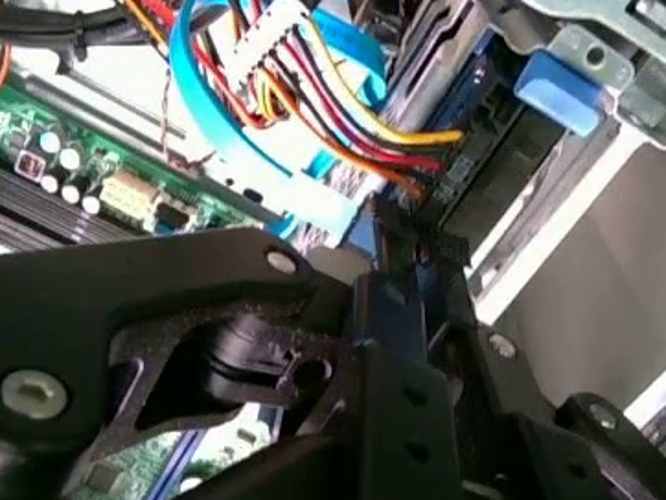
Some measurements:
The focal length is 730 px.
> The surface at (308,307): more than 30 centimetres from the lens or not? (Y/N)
N
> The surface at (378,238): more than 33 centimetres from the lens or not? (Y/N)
N
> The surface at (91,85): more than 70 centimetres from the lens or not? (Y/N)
N
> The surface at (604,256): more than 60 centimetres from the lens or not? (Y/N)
N
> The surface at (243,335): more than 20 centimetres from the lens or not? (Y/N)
N
